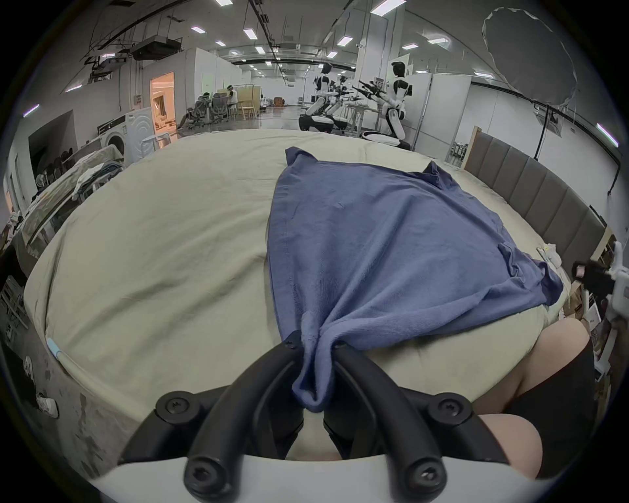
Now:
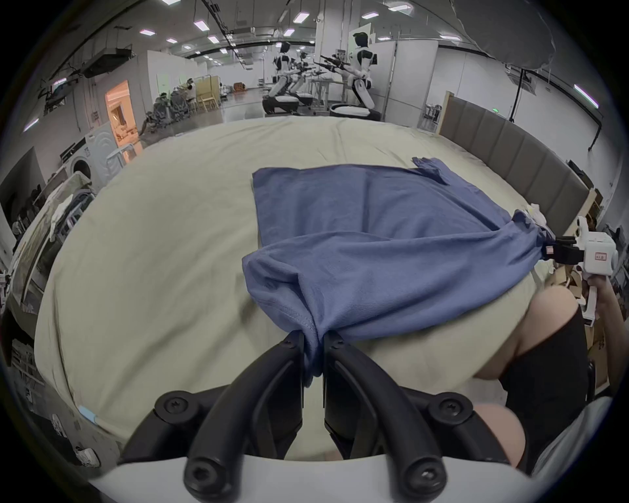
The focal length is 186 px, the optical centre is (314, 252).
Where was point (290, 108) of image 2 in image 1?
[324, 129]
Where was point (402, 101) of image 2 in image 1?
[432, 135]
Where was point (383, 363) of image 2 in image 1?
hidden
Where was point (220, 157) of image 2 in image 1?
[250, 154]
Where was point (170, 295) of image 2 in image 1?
[170, 253]
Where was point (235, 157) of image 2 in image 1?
[263, 156]
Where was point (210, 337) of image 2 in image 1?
[195, 296]
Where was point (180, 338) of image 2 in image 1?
[165, 292]
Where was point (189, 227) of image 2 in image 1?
[206, 203]
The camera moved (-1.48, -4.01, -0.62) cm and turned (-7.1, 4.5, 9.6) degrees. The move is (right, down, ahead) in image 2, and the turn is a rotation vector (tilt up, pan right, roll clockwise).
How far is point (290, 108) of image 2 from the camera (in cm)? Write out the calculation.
Same point in image 1: (324, 129)
Lens distortion: too large to triangulate
Estimated depth ≈ 291.2 cm
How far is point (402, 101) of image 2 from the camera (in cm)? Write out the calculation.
Same point in image 1: (432, 135)
Lens distortion: too large to triangulate
Estimated depth ≈ 222.4 cm
